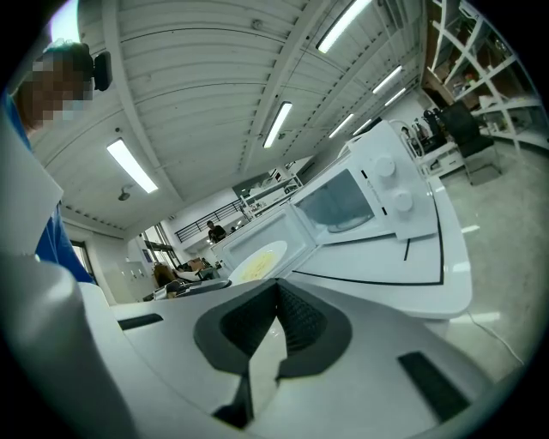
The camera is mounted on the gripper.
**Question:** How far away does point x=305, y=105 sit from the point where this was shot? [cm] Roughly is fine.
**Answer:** 241 cm

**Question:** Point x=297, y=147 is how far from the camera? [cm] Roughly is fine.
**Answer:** 401 cm

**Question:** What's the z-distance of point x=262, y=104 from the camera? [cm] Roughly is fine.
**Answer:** 179 cm

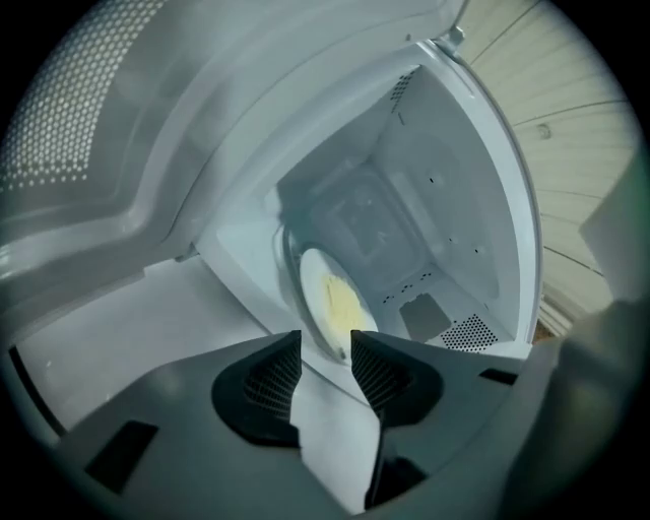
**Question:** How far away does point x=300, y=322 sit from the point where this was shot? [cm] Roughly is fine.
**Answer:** 11 cm

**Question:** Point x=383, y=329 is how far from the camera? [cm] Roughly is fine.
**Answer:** 28 cm

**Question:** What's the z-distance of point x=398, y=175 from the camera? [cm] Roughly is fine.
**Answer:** 23 cm

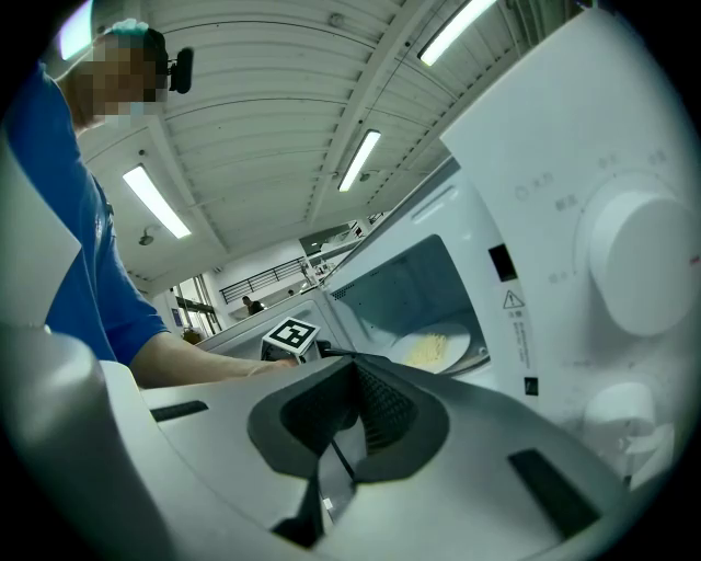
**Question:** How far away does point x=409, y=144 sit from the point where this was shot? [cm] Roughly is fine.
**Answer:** 248 cm

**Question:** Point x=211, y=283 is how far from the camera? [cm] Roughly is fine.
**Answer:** 393 cm

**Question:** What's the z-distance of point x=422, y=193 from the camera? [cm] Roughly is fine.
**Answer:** 10 cm

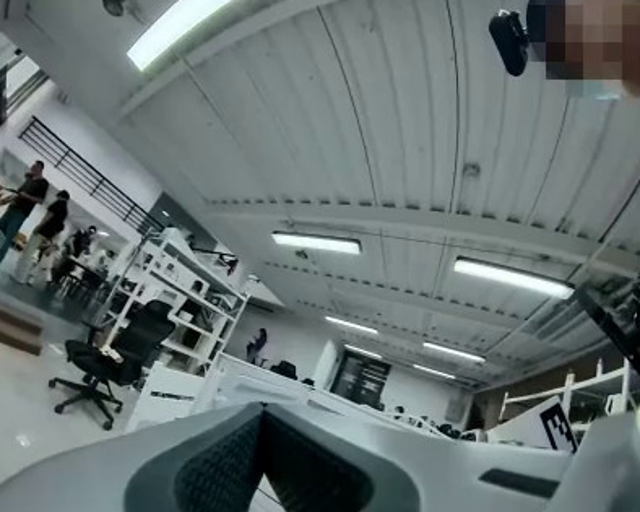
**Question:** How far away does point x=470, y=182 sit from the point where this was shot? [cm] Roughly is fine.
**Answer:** 195 cm

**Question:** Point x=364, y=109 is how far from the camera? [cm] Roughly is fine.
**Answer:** 175 cm

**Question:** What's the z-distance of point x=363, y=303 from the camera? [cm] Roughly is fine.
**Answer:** 457 cm

